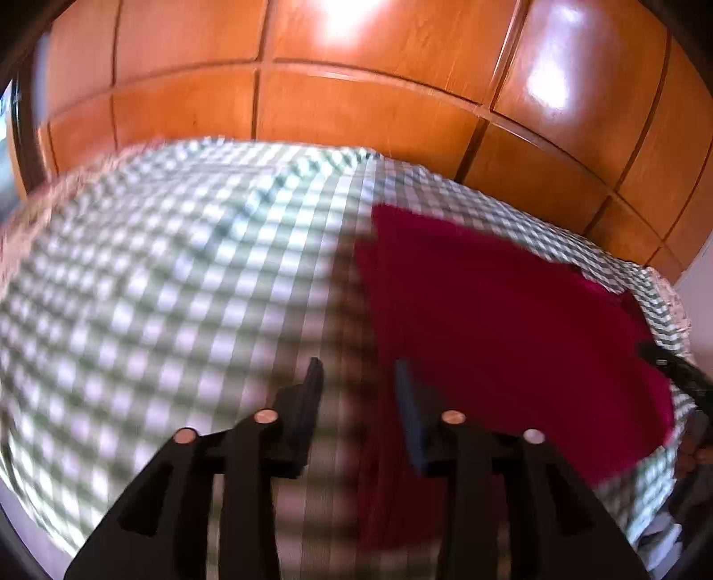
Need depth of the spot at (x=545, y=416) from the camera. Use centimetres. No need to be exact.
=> ~15 centimetres
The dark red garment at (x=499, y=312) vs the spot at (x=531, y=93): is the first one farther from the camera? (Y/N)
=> N
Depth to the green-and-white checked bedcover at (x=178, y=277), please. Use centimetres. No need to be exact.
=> ~18 centimetres
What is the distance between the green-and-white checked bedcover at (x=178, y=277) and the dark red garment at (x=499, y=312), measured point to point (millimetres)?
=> ~264 millimetres
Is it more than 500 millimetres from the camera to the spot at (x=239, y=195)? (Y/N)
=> N
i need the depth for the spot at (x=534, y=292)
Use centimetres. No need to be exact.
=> ~24 centimetres
